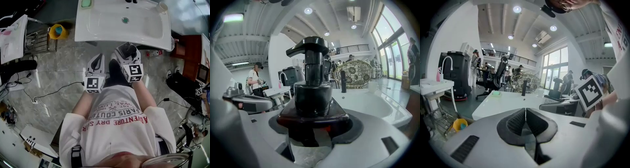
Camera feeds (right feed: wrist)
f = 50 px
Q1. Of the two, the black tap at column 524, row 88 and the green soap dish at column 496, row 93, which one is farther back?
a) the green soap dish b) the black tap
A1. b) the black tap

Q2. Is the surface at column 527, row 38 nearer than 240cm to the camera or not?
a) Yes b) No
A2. b) No

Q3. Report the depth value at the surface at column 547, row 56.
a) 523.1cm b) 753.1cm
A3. a) 523.1cm

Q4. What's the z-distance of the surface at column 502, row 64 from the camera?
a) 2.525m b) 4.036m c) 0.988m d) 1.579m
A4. c) 0.988m

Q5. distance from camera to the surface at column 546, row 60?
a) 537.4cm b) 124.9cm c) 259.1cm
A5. a) 537.4cm

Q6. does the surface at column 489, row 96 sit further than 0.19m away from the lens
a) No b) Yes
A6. b) Yes

